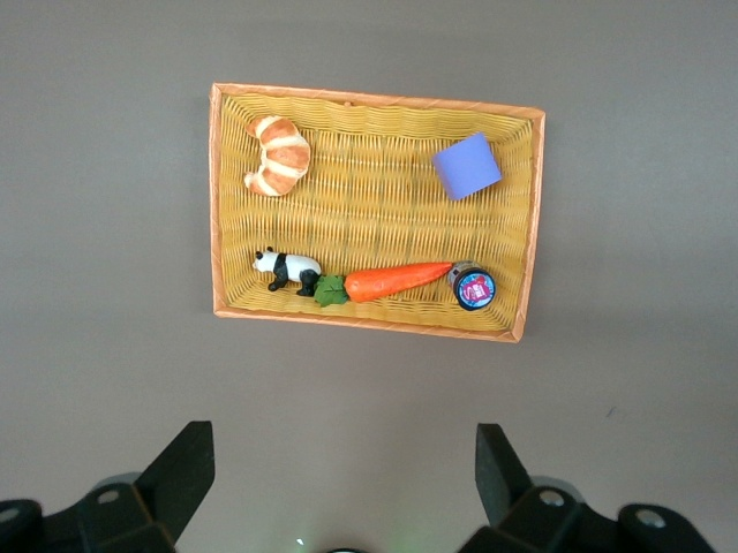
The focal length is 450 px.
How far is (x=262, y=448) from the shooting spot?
66.4 centimetres

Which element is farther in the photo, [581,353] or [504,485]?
[581,353]

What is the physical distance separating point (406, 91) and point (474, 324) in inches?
12.31

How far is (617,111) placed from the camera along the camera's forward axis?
56.8 centimetres

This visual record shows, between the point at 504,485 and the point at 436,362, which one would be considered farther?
the point at 436,362

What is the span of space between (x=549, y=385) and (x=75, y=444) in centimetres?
71.1

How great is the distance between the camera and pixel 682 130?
570 millimetres

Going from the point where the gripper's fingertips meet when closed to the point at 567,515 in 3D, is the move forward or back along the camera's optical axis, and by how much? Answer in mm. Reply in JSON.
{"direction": "back", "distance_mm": 66}

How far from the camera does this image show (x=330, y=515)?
0.680 meters

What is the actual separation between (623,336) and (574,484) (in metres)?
0.233

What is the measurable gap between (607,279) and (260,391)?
1.678ft

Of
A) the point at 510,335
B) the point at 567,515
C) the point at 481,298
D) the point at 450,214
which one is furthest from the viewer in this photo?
the point at 450,214

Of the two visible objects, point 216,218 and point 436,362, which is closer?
point 216,218

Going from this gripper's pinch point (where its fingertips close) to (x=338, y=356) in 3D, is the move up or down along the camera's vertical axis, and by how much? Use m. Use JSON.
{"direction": "down", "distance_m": 0.044}

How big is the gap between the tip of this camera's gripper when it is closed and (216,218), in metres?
0.452

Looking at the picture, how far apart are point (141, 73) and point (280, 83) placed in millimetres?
184

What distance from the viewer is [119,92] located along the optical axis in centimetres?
58.3

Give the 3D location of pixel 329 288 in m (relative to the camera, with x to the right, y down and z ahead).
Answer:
(-0.057, 0.009, 0.588)

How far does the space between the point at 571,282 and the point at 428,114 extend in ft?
0.974

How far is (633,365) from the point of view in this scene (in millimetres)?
626

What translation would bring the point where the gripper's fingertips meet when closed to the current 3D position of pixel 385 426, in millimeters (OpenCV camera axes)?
(29, 150, 488)

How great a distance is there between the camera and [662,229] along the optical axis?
0.592m

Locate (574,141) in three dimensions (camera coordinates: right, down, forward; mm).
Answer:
(262, -182, 576)

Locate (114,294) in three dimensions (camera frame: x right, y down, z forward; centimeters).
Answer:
(-36.6, 1.8, 63.0)

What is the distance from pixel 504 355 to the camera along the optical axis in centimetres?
62.8

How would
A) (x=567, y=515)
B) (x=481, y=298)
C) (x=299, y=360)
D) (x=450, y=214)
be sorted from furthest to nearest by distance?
(x=299, y=360) > (x=450, y=214) > (x=481, y=298) > (x=567, y=515)

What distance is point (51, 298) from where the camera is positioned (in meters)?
0.633
